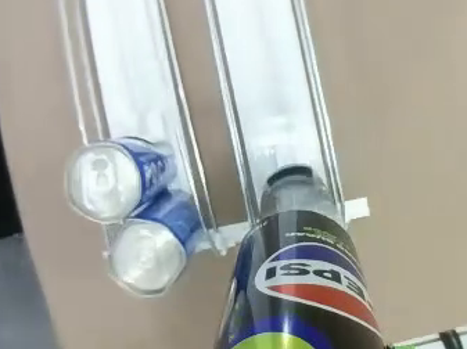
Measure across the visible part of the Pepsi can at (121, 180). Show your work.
True size: about 4.8 cm
Edge pixels: (114, 140), (127, 214)
Apparent size = sqrt((127 - 114)^2 + (214 - 140)^2) = 75 px
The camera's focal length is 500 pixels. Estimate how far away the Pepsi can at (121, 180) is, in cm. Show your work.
Distance = focal length * true size / apparent size = 500 * 4.8 / 75 = 32.0 cm
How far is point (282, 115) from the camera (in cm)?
43.3
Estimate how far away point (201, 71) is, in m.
0.426
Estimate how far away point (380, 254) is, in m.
0.467
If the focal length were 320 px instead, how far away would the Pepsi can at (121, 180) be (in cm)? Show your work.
Distance = focal length * true size / apparent size = 320 * 4.8 / 75 = 20.5 cm
